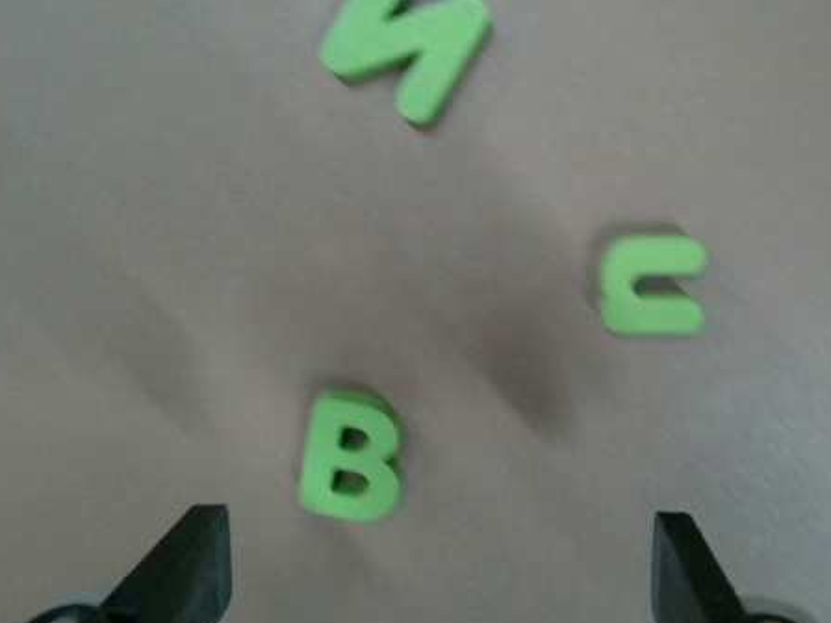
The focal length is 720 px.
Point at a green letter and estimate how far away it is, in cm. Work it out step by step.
Location: (347, 468)
Endpoints: (345, 517), (363, 392)
Span in pixels = √((363 - 345)² + (517 - 392)²) = 126 px
Real span ≈ 3.3 cm
Depth = focal length · real span / span in pixels = 720 · 3.3 / 126 = 18.9 cm
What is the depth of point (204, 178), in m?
0.180
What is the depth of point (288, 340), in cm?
18.7
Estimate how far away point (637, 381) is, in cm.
18.8
